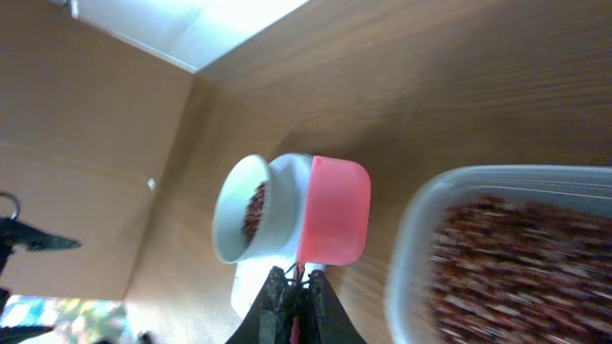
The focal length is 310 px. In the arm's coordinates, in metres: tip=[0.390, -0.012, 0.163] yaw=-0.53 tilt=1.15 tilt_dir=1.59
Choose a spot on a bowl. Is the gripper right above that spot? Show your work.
Bowl: at (251, 172)
Going straight down, the gripper lands at: (475, 304)
Error right in the image: about -0.223 m
Error up in the image: about 0.158 m
Image right, in the arm's axes = (cos(yaw), sin(yaw)) = (cos(-0.53), sin(-0.53)) = (0.863, -0.506)
Image up, in the arm's axes = (-sin(yaw), cos(yaw)) = (0.506, 0.863)
Move = error right * image right + error up * image up = -0.223 * (0.863, -0.506) + 0.158 * (0.506, 0.863) = (-0.113, 0.249) m
New position = tip + move = (0.390, -0.012) + (-0.113, 0.249) = (0.277, 0.237) m
Distance to move = sqrt((-0.113)^2 + 0.249^2) = 0.273 m
Lined up (within 0.02 m)? 0.273 >= 0.02, so no
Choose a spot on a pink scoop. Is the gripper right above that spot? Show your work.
Pink scoop: at (337, 210)
Going straight down, the gripper lands at: (475, 304)
Error right in the image: about 0.008 m (measured in the arm's xy plane; from this camera angle, the point appears left of the landing spot)
Error up in the image: about 0.024 m
Image right, in the arm's axes = (cos(yaw), sin(yaw)) = (cos(-0.53), sin(-0.53)) = (0.863, -0.506)
Image up, in the arm's axes = (-sin(yaw), cos(yaw)) = (0.506, 0.863)
Move = error right * image right + error up * image up = 0.008 * (0.863, -0.506) + 0.024 * (0.506, 0.863) = (0.019, 0.017) m
New position = tip + move = (0.390, -0.012) + (0.019, 0.017) = (0.409, 0.005) m
Distance to move = sqrt(0.019^2 + 0.017^2) = 0.025 m
Lined up (within 0.02 m)? 0.025 >= 0.02, so no
